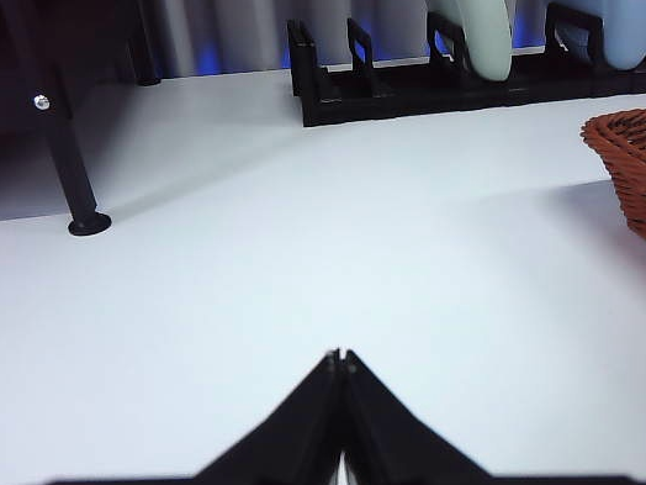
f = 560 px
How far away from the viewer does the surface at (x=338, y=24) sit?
Around 747 millimeters

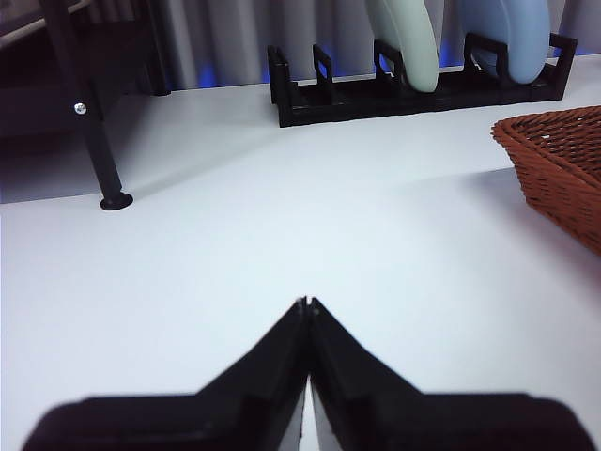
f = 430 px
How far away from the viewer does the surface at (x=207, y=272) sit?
Around 318 millimeters

